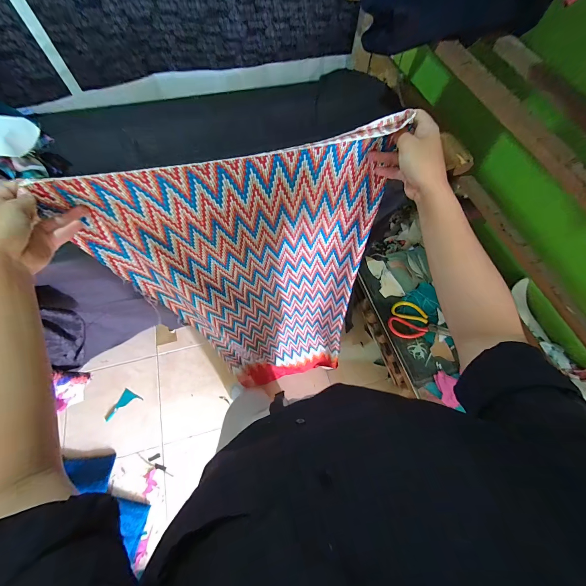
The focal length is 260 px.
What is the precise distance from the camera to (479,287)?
30.7cm

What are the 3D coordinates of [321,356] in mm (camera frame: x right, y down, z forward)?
(132, 291, 1191)

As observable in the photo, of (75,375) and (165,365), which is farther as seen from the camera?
(165,365)

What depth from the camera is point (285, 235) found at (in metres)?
0.509

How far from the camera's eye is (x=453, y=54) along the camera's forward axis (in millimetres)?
511

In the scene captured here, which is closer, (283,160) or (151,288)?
(283,160)

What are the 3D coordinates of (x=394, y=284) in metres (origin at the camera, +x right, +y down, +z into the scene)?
(0.319, -0.027, 0.815)

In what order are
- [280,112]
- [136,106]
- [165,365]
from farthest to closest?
1. [165,365]
2. [280,112]
3. [136,106]

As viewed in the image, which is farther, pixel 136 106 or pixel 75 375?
pixel 75 375

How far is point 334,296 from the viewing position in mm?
777

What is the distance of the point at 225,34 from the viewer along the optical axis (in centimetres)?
79.9

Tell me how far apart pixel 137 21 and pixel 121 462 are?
1.579 m

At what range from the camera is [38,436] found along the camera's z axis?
0.237 m

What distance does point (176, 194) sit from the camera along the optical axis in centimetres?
36.4

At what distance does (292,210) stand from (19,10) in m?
0.868

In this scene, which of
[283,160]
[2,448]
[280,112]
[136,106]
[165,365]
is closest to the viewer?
[2,448]

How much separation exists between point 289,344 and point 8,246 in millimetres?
873

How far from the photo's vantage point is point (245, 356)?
1.080 meters

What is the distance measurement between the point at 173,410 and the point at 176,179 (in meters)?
1.186

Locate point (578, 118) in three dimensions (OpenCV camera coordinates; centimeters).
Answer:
(57.5, -35.1, 52.2)

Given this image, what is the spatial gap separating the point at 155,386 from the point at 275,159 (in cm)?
127.1

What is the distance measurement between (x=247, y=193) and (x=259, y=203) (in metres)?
0.029

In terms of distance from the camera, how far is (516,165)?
0.736 metres
